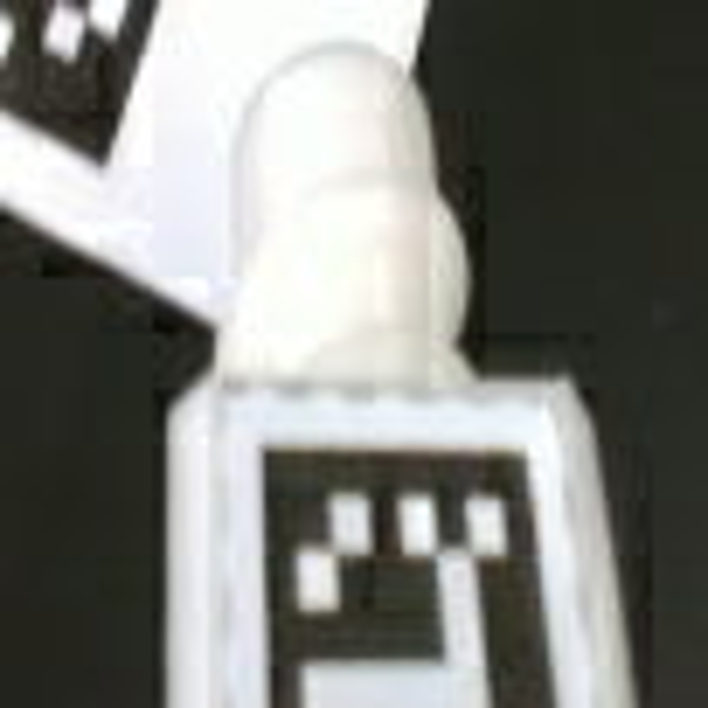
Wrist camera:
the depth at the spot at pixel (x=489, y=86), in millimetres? 219 millimetres
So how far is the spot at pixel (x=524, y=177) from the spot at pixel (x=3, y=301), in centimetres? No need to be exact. 10 centimetres
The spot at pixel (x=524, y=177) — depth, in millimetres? 213 millimetres
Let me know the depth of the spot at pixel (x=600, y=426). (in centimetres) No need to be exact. 20 centimetres
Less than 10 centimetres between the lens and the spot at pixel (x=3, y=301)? nope
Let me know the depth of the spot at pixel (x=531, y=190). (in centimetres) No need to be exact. 21 centimetres
